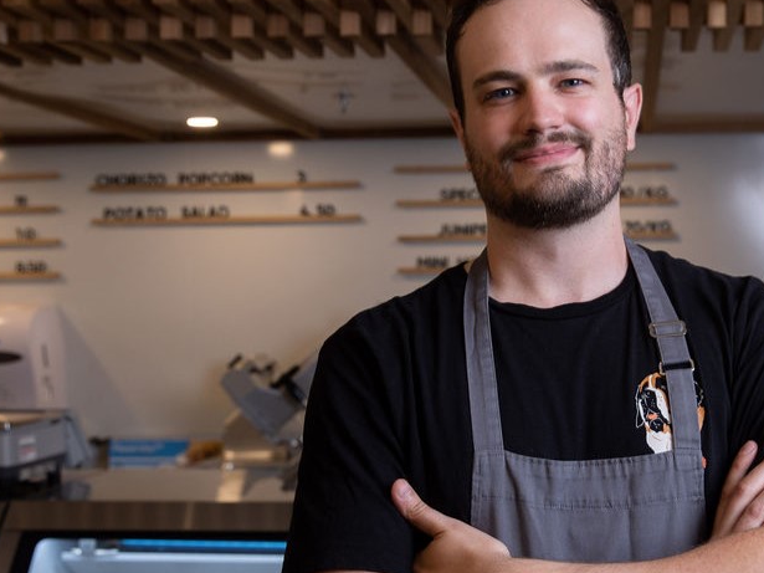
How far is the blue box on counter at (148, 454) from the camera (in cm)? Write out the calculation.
Edge pixels: (107, 451), (187, 451)
True span ≈ 37.9 cm
Span in the image = 187 - 107 = 80 px
Focal length ≈ 1070 px
Depth = focal length × true span / span in the image = 1070 × 37.9 / 80 = 506.9 cm
